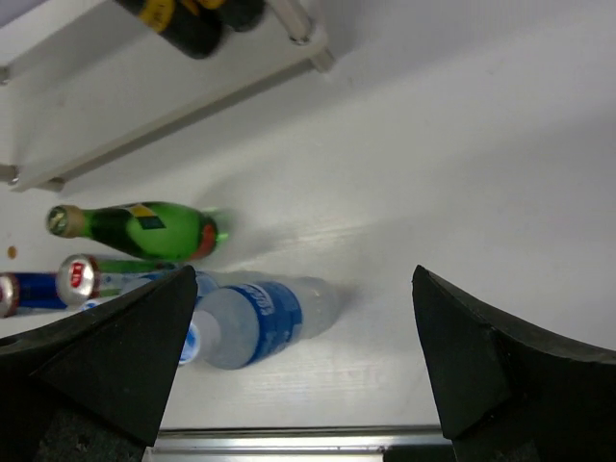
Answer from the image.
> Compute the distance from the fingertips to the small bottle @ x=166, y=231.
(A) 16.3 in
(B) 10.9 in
B
